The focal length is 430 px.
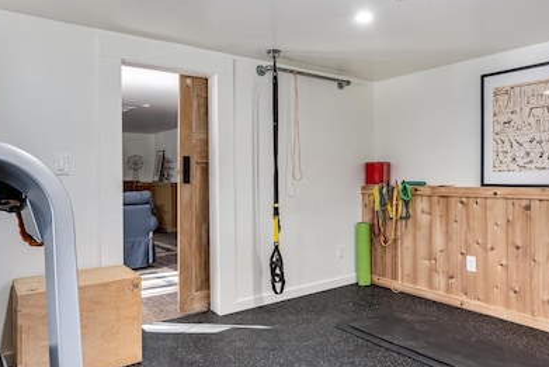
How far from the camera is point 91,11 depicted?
279 centimetres

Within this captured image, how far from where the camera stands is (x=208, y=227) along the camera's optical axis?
12.8 ft

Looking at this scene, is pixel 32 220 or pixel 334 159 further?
pixel 334 159

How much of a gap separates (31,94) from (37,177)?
250 centimetres

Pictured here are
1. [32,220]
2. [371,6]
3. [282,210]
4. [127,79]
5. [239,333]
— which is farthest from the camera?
[127,79]

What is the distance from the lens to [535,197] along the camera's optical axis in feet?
10.7

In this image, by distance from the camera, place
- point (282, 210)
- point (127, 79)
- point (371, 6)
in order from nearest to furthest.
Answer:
point (371, 6)
point (282, 210)
point (127, 79)

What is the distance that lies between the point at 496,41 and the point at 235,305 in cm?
309

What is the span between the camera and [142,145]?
10354mm

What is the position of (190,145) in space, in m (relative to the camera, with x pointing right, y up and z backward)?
(-0.73, 0.34, -3.80)

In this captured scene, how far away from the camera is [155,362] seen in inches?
112

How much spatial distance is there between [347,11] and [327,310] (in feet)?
8.04

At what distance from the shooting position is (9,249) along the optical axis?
2.88 metres

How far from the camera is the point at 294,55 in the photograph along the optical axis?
375 cm

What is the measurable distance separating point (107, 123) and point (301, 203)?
192cm

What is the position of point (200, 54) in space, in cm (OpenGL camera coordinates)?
(-62, 109, -359)

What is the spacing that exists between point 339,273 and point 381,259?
473 millimetres

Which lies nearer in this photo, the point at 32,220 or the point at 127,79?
the point at 32,220

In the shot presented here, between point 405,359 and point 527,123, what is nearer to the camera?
point 405,359

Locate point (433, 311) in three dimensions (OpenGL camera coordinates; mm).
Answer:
(1366, -1090, -3647)

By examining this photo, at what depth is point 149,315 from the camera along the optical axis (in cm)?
378

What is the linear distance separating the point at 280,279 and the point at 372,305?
0.86 meters

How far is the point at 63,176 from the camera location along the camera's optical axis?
302 centimetres
